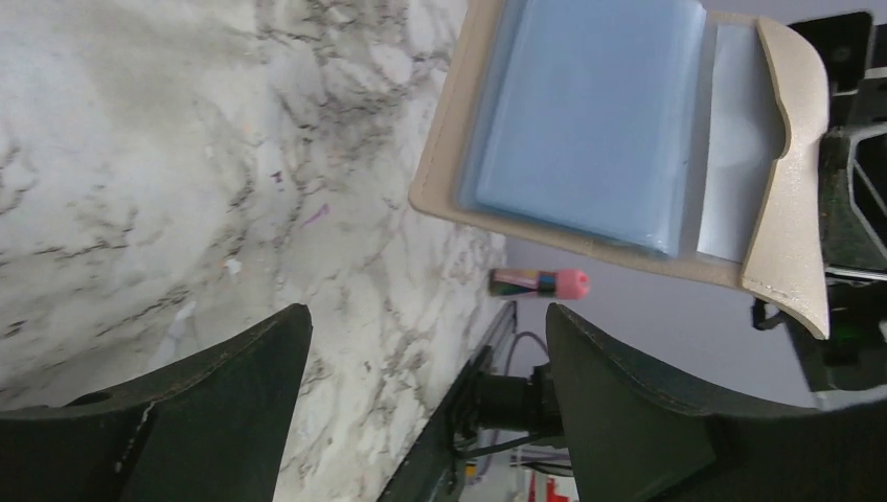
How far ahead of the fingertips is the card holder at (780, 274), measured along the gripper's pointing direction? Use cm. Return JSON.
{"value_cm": 0.5}
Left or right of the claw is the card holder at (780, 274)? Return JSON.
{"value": "right"}
